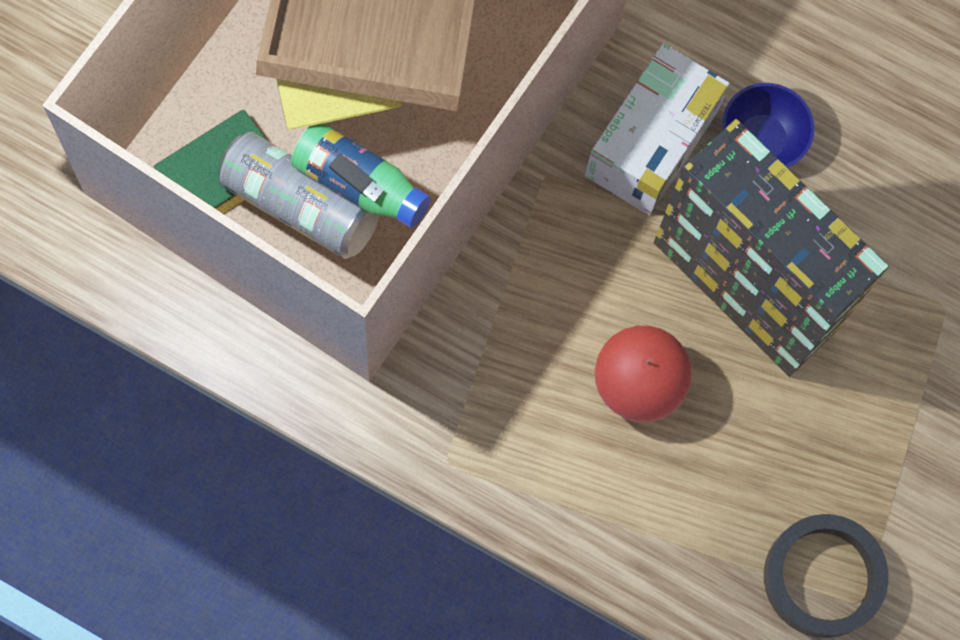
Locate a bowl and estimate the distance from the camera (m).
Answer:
[774, 119], 1.859 m

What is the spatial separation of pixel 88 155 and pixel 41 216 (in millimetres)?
167

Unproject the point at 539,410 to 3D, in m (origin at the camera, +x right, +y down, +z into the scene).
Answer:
(0.051, 0.077, 1.788)

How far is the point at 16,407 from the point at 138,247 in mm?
637

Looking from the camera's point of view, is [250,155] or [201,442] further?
[201,442]

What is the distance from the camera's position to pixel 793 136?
1851 mm

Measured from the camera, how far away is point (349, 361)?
176.2 cm

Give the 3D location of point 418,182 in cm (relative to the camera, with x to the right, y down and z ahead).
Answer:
(-5.4, -12.1, 183.3)

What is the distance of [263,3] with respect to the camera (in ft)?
6.14

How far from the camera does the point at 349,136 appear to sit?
1.84 m

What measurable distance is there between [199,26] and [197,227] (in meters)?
0.24

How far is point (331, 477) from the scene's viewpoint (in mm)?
2376

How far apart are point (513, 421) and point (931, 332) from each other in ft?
1.22

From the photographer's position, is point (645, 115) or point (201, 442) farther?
point (201, 442)

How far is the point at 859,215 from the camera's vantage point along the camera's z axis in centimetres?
184.3

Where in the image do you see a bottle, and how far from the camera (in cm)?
(382, 173), 169.0 cm

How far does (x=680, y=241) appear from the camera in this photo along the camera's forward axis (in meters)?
1.77

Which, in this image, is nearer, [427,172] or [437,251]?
[437,251]

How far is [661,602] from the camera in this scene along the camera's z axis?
175.1cm
